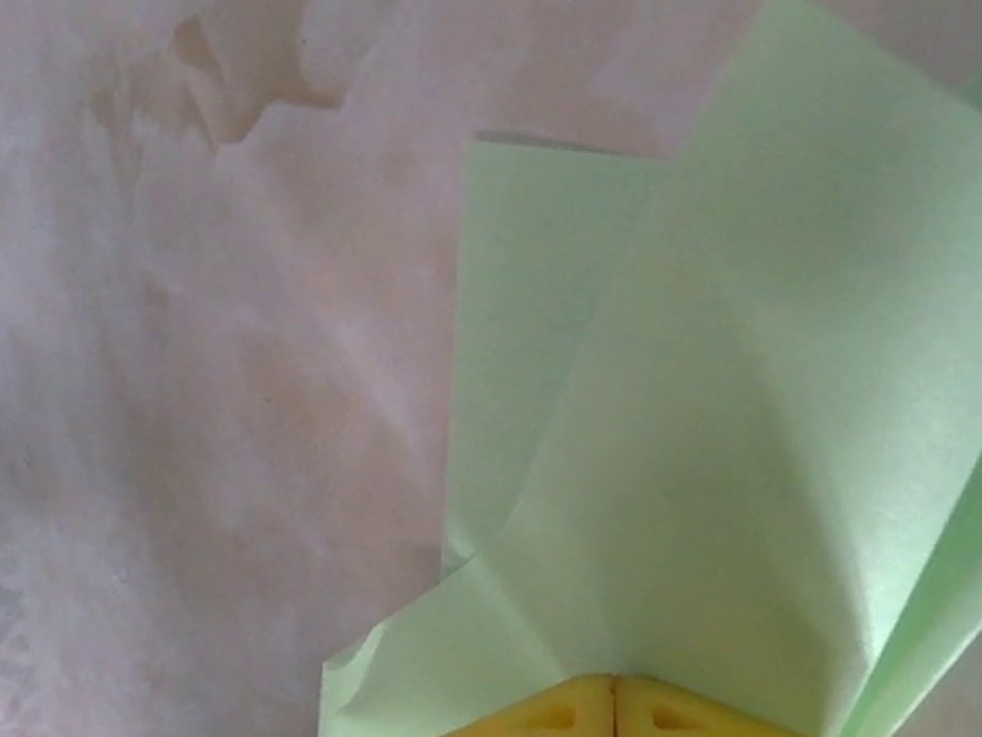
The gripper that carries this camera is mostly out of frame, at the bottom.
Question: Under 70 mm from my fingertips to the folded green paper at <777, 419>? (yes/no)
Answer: Yes

